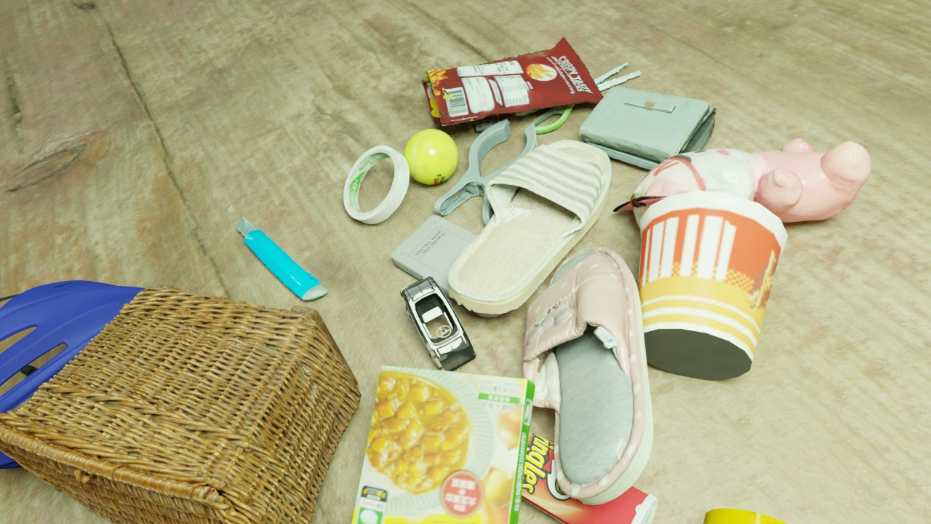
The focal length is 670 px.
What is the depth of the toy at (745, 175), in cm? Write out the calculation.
Edges: (641, 181), (866, 180)
Actual span ≈ 21.8 cm
Span in the image = √((866 - 641)² + (181 - 180)²) = 225 px
Distance = focal length · actual span / span in the image = 670 · 21.8 / 225 = 64.9 cm
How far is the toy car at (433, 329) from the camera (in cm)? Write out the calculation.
Edges: (416, 281), (459, 367)
Actual span ≈ 9.1 cm
Span in the image = √((459 - 416)² + (367 - 281)²) = 96 px
Distance = focal length · actual span / span in the image = 670 · 9.1 / 96 = 63.5 cm
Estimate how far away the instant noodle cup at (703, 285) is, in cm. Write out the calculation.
Edges: (714, 192), (714, 380)
Actual span ≈ 16.2 cm
Span in the image = 380 - 192 = 188 px
Distance = focal length · actual span / span in the image = 670 · 16.2 / 188 = 57.7 cm
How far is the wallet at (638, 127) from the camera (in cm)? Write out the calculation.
Edges: (585, 119), (707, 140)
Actual span ≈ 14.3 cm
Span in the image = √((707 - 585)² + (140 - 119)²) = 124 px
Distance = focal length · actual span / span in the image = 670 · 14.3 / 124 = 77.3 cm
